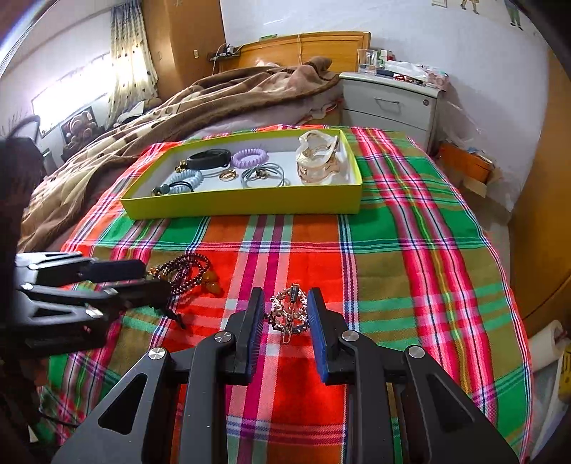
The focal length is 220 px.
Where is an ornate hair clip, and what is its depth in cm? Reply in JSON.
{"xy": [288, 311], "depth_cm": 12.6}
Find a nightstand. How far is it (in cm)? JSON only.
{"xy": [388, 104], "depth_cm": 64.6}
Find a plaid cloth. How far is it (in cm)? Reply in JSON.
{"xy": [392, 271], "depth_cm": 15.6}
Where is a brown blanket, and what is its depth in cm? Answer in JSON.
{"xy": [214, 104], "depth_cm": 57.7}
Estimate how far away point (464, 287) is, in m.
0.13
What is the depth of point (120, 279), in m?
0.15
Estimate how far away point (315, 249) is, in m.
0.18
